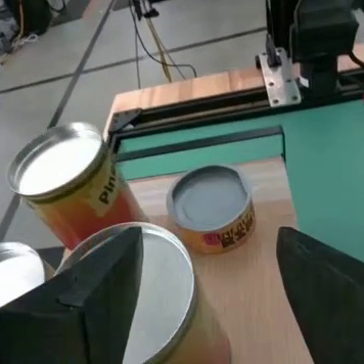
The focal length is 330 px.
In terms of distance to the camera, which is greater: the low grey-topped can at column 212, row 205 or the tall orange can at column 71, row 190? low grey-topped can
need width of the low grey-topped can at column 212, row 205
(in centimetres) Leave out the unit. 5.9
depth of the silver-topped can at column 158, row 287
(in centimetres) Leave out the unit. 13.6
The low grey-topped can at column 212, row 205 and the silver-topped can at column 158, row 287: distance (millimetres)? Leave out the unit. 115
